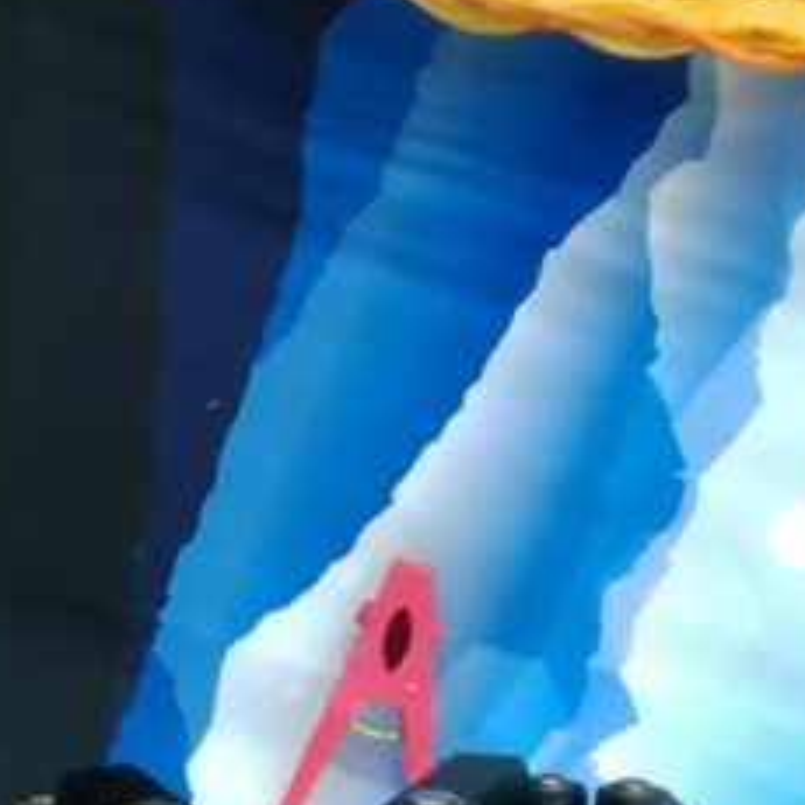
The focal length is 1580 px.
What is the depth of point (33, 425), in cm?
31.4
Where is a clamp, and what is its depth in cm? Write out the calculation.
Position in the image: (372, 691)
Edge pixels: (336, 684), (437, 725)
Span in pixels = √((437 − 336)² + (725 − 684)²) = 109 px
True span ≈ 2.0 cm
Distance = focal length × true span ÷ span in pixels = 1580 × 2.0 ÷ 109 = 29.0 cm
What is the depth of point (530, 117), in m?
0.33
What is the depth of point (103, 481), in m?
0.31
